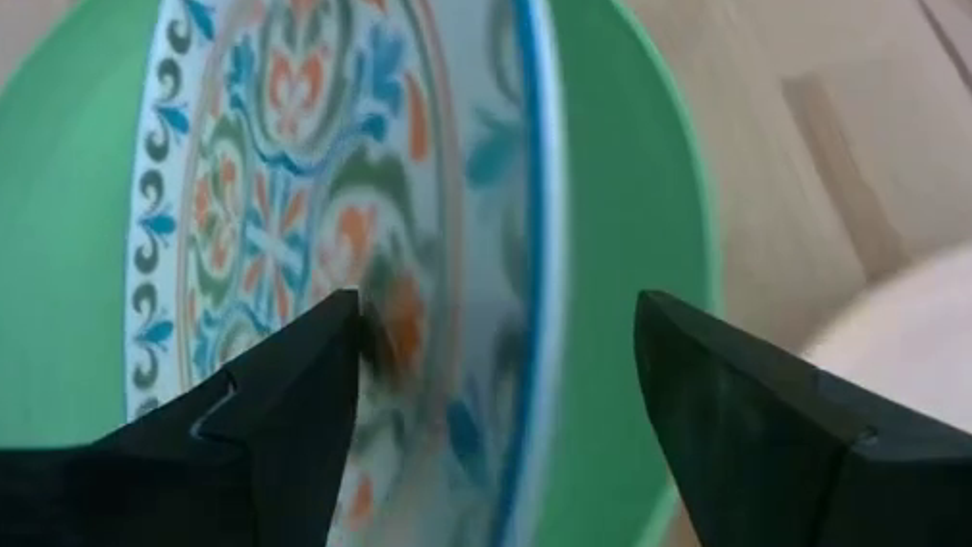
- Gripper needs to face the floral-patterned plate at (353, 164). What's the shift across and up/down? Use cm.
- Slide 3.0 centimeters to the left and 2.4 centimeters up.
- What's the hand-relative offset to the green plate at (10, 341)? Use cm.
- It's 16.8 centimeters to the left, 6.3 centimeters down and 9.1 centimeters forward.
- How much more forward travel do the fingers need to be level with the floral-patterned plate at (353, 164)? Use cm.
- The floral-patterned plate at (353, 164) is 1.5 centimeters ahead.
